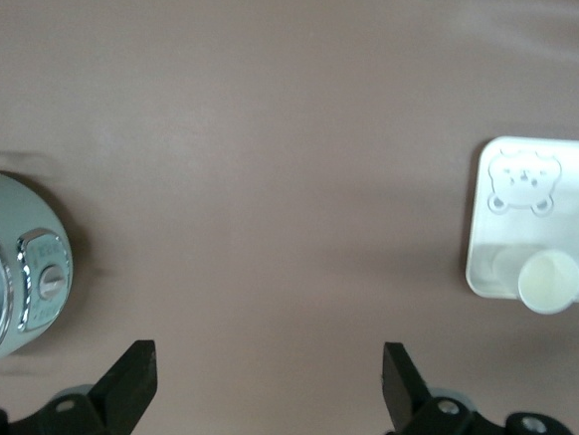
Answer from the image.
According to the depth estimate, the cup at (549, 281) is 46.0 centimeters from the camera.
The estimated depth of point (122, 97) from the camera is 51.6 centimeters.
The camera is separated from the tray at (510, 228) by 53.6 centimeters.
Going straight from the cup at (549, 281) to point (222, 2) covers 54.0 centimeters.
